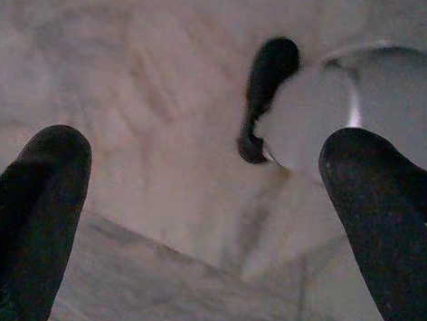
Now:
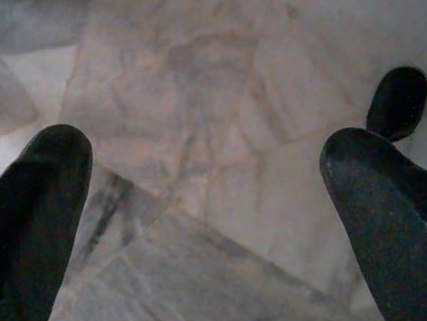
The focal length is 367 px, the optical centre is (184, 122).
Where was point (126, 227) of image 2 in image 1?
hidden
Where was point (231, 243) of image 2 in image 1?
[121, 229]
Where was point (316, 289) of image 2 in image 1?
[208, 264]
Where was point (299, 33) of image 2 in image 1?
[174, 4]
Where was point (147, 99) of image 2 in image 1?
[16, 83]
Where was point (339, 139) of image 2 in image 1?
on the gripper
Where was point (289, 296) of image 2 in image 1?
[184, 275]
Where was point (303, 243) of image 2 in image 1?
[193, 221]
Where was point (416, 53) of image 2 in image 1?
[289, 24]
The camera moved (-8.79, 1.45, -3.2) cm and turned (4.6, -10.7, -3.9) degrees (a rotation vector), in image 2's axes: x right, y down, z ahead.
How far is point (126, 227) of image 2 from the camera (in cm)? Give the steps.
Match in image 1: hidden, so can't triangulate
Depth by eye ≈ 69.3 cm
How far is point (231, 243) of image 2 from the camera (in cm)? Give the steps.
Match in image 1: (121, 229)
Lens distortion: small
Without the rotation = (121, 229) rotated by (-4.6, 10.7, 3.9) degrees = (181, 257)
Parallax in x = 181 - 231 = -50 px
Pixels from centre = 181 - 184 = -3 px
Depth = (focal length · move right - pixels from centre · move ahead) / parallax = (367 · (-8.79) - (-3) · (-3.2)) / (-50) = (-3225.93 - 9.6) / (-50) = -3235.53 / (-50) = 64.7 cm
